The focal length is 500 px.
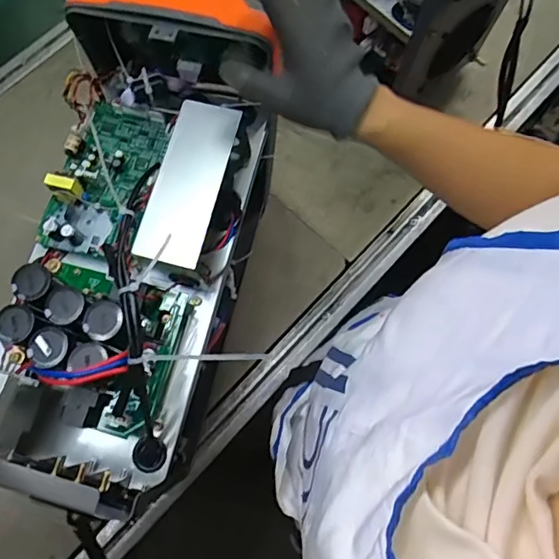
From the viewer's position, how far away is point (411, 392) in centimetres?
24.2

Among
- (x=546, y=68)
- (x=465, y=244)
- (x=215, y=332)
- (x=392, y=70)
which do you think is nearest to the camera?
(x=465, y=244)

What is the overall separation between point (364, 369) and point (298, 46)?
0.242 metres

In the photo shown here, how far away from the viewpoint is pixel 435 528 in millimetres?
194

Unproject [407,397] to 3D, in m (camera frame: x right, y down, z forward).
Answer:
(0.059, 0.055, 0.243)

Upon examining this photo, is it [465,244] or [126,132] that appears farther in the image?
[126,132]

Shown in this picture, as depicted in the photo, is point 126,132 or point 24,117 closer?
point 126,132

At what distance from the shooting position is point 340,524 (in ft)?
0.745

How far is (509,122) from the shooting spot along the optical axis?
825mm

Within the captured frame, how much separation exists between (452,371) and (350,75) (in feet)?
0.835

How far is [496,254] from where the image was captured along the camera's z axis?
0.837ft

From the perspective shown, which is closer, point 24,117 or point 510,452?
point 510,452

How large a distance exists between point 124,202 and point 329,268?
0.333m

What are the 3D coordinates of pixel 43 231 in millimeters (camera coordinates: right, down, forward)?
(-227, -46, 465)

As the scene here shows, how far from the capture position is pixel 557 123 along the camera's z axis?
84.5cm

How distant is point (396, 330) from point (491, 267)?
2.29 inches

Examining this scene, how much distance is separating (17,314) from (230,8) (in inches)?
13.03

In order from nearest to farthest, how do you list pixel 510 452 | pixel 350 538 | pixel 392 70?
pixel 510 452
pixel 350 538
pixel 392 70

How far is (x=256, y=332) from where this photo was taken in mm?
734

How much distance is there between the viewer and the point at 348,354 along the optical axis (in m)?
0.364

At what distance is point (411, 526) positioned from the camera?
0.648 ft

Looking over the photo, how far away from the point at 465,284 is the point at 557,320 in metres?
0.054

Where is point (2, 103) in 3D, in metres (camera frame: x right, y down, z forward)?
(-0.433, -0.275, 0.742)
